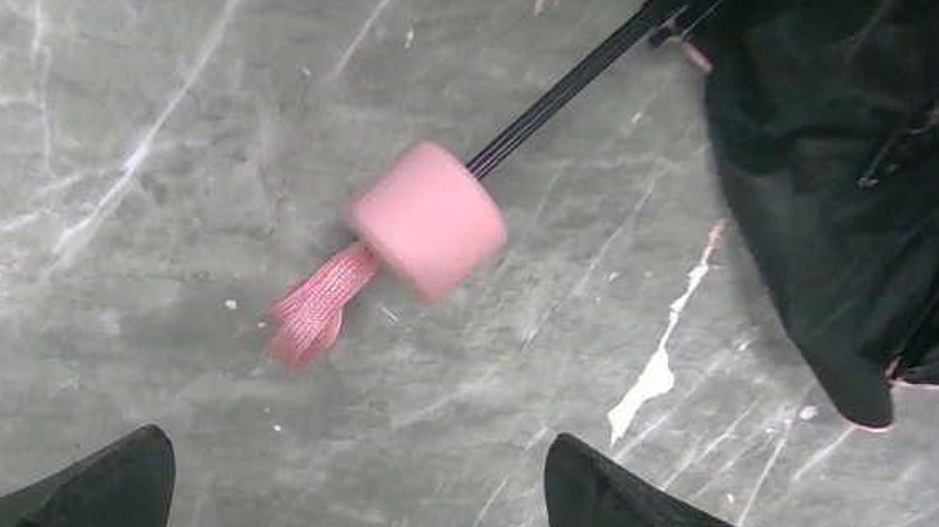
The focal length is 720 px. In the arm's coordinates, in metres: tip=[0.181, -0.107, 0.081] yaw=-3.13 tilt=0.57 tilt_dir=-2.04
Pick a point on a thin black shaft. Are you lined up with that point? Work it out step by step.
Thin black shaft: at (582, 72)
Spot straight below the gripper: (295, 318)
Error right in the picture ≈ 0.085 m
Error up in the picture ≈ 0.071 m
Picture right, in the arm's axes = (cos(yaw), sin(yaw)) = (cos(-3.13), sin(-3.13)) = (-1.000, -0.012)
Picture up, in the arm's axes = (-sin(yaw), cos(yaw)) = (0.012, -1.000)
Move = error right * picture right + error up * picture up = 0.085 * (-1.000, -0.012) + 0.071 * (0.012, -1.000) = (-0.084, -0.072) m
New position = tip + move = (0.181, -0.107) + (-0.084, -0.072) = (0.097, -0.179) m
Length of the move = sqrt((-0.084)^2 + (-0.072)^2) = 0.111 m
Lined up (within 0.02 m)? 0.111 >= 0.02, so no
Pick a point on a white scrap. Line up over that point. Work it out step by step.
White scrap: at (665, 368)
Spot straight below the gripper: (295, 318)
Error right in the picture ≈ 0.135 m
Error up in the picture ≈ -0.030 m
Picture right, in the arm's axes = (cos(yaw), sin(yaw)) = (cos(-3.13), sin(-3.13)) = (-1.000, -0.012)
Picture up, in the arm's axes = (-sin(yaw), cos(yaw)) = (0.012, -1.000)
Move = error right * picture right + error up * picture up = 0.135 * (-1.000, -0.012) + (-0.030) * (0.012, -1.000) = (-0.135, 0.028) m
New position = tip + move = (0.181, -0.107) + (-0.135, 0.028) = (0.046, -0.079) m
Length of the move = sqrt((-0.135)^2 + 0.028^2) = 0.138 m
Lined up already (within 0.02 m)? 0.138 >= 0.02, so no
